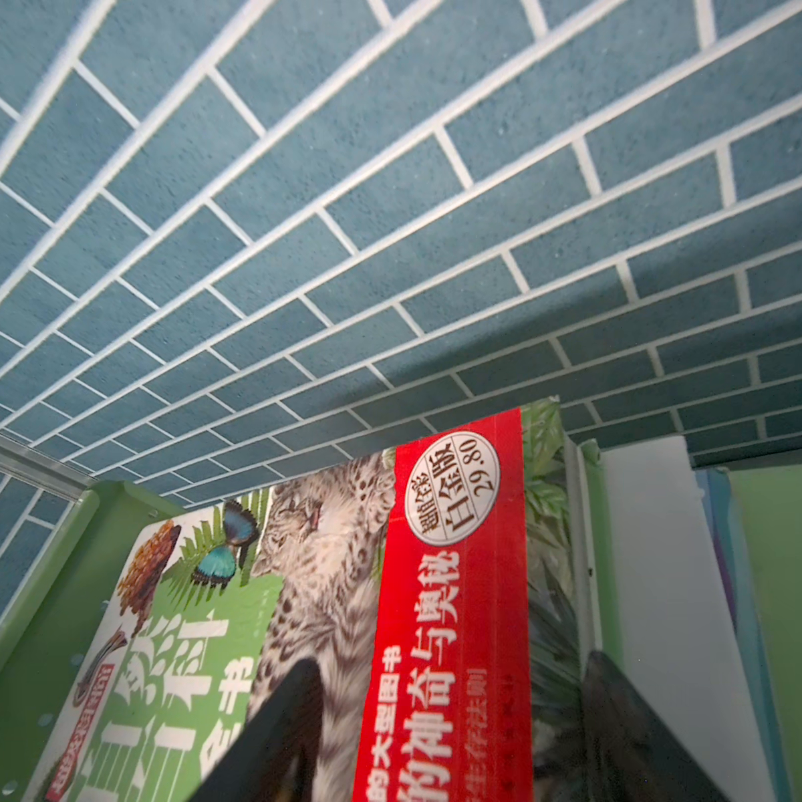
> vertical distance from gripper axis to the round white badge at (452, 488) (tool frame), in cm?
Up by 0.6 cm.
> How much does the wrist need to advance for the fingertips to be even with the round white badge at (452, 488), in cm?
5.5 cm.
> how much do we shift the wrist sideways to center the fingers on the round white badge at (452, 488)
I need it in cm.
Right by 0.5 cm.
